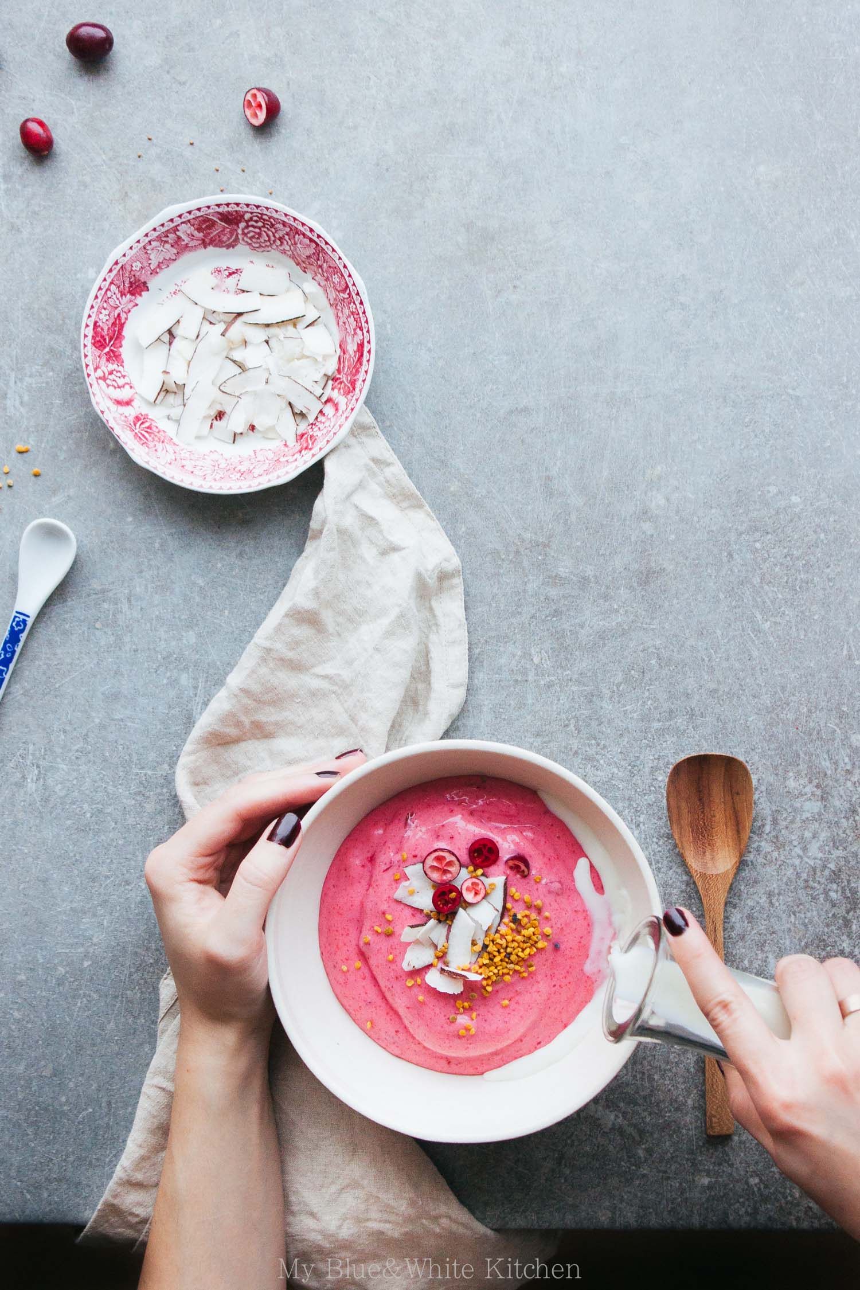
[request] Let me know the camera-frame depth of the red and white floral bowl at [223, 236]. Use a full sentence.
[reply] The camera depth at the red and white floral bowl at [223, 236] is 52.3 centimetres.
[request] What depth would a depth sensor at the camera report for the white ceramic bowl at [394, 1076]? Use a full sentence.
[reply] Looking through the camera, the white ceramic bowl at [394, 1076] is about 45.5 centimetres away.
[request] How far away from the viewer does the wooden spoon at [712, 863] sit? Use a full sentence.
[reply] In this image, the depth of the wooden spoon at [712, 863] is roughly 49.5 centimetres.
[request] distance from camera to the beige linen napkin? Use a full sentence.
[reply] In camera coordinates, the beige linen napkin has a depth of 50.7 centimetres.
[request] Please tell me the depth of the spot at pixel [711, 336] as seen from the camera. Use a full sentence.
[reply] From the viewpoint of this photo, the spot at pixel [711, 336] is 53.2 centimetres away.
